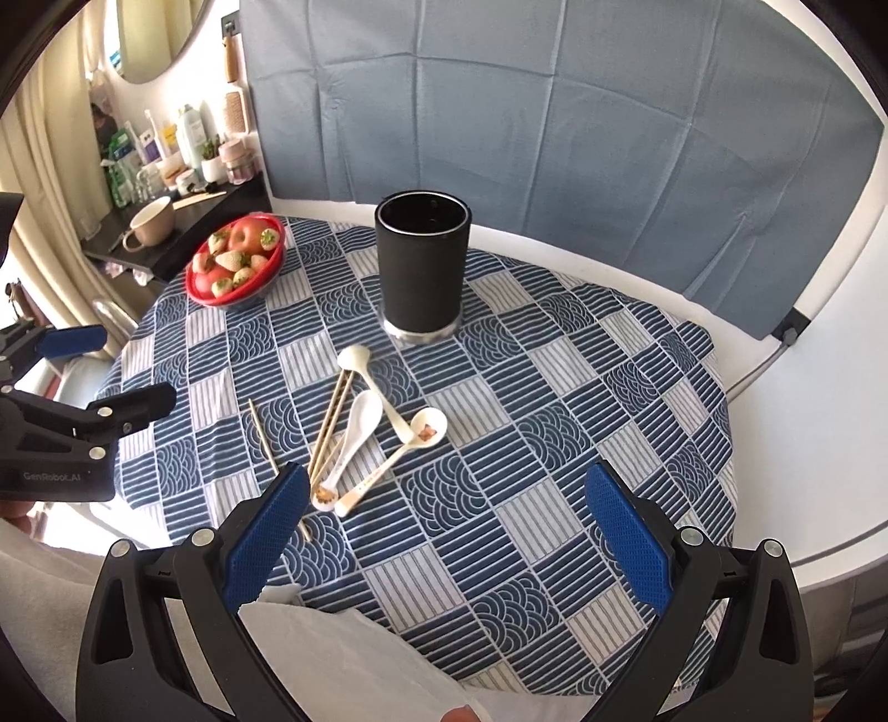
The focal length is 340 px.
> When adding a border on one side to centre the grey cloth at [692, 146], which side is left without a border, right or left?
left
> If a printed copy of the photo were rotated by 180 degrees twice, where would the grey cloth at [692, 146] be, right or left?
right
